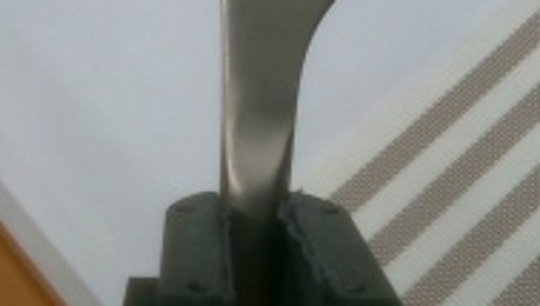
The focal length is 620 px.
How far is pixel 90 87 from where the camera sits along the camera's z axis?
274mm

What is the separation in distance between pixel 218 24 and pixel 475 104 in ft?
0.380

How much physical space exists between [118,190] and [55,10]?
0.344 ft

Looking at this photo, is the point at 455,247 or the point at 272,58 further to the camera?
the point at 455,247

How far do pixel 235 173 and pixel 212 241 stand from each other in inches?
0.50

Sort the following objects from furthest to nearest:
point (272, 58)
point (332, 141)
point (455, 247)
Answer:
point (332, 141), point (455, 247), point (272, 58)

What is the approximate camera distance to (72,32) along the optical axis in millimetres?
289

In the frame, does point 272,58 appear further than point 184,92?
No

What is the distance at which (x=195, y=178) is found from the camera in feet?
0.827

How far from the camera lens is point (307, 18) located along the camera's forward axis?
8.5 cm

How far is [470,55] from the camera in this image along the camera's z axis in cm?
27.6

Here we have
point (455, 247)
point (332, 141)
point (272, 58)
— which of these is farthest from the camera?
point (332, 141)

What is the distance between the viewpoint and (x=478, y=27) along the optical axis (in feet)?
0.927

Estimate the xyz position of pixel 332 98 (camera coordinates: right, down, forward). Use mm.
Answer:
(25, -22, 268)

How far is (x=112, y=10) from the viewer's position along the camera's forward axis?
0.968 feet

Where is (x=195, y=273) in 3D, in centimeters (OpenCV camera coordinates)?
(-0.9, 1.4, 7.0)

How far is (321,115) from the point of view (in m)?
0.264

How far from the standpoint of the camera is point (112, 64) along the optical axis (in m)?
0.280

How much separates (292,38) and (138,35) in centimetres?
21.6

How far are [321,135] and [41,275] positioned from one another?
12.5 centimetres

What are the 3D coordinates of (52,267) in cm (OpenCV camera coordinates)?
(-8.6, 4.5, 23.4)

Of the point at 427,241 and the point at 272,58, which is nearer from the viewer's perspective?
the point at 272,58
